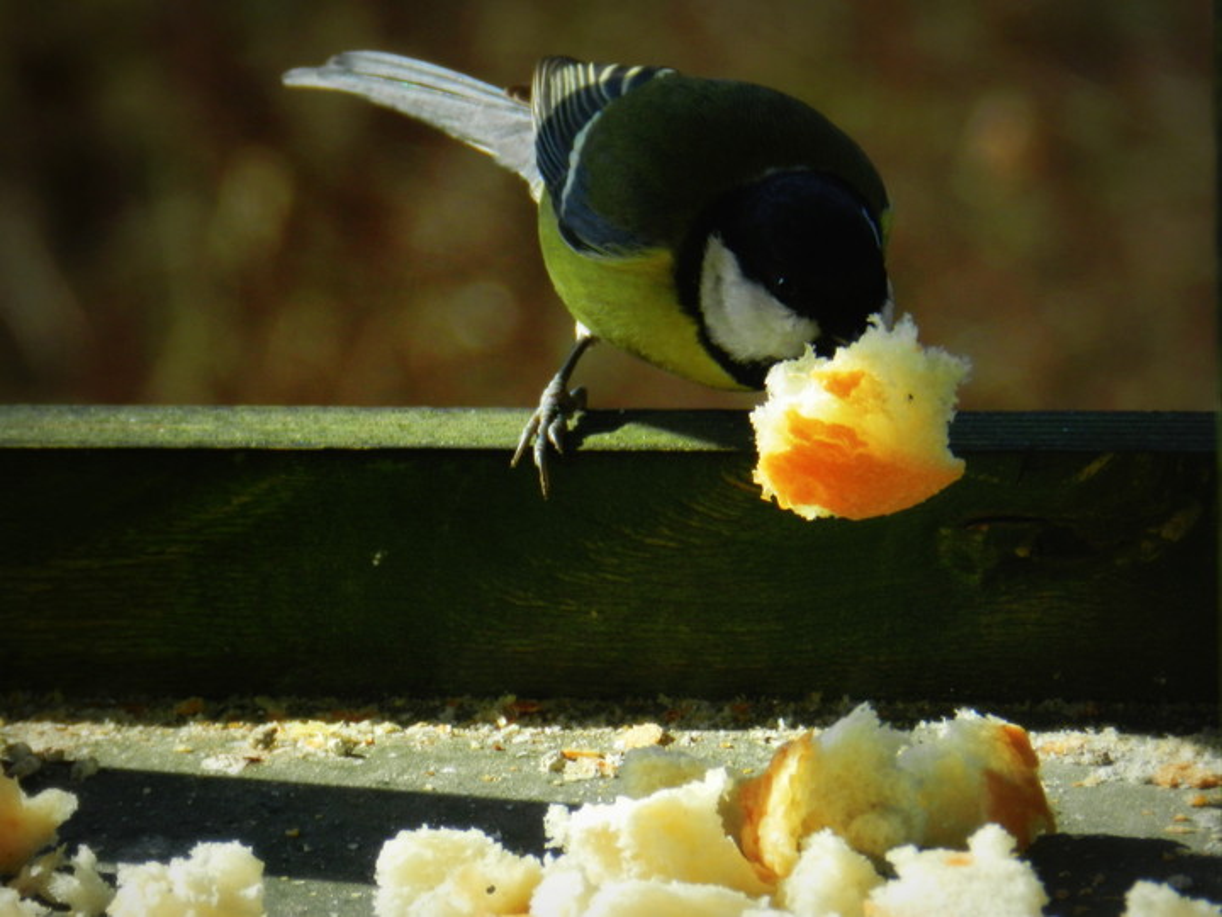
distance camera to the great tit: 46.5cm
